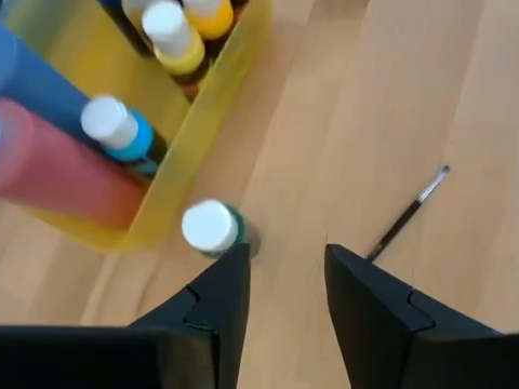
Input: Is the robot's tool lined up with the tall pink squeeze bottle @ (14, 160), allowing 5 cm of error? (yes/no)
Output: No.
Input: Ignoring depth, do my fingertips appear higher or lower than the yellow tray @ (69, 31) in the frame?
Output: Lower.
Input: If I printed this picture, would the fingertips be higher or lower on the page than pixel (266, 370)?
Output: Higher.
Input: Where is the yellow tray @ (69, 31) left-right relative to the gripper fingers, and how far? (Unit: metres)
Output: 0.195 m to the left.
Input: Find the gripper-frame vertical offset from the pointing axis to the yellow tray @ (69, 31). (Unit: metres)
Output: 0.093 m up.
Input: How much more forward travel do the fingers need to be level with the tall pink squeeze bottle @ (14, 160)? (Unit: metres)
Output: 0.064 m.
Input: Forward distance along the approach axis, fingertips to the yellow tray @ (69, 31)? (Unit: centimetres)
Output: 28.4 cm.
